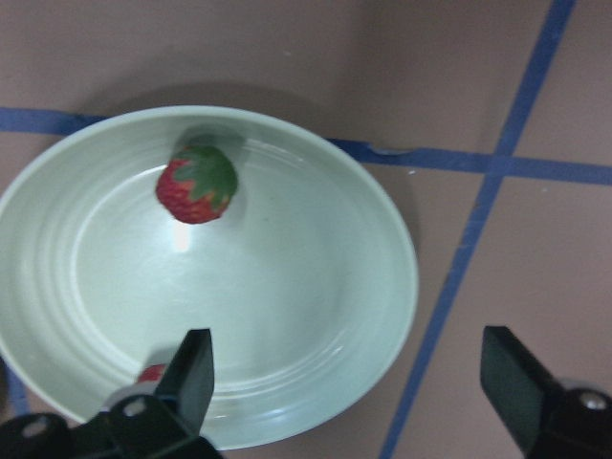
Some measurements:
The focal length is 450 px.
Ignoring the half of the frame that the strawberry located at [196, 186] is missing from, which half remains to look at, right or left?
left
The strawberry located at [196, 186] sits toward which compass direction, west or east, if this photo was taken with the camera level and looking south?
east
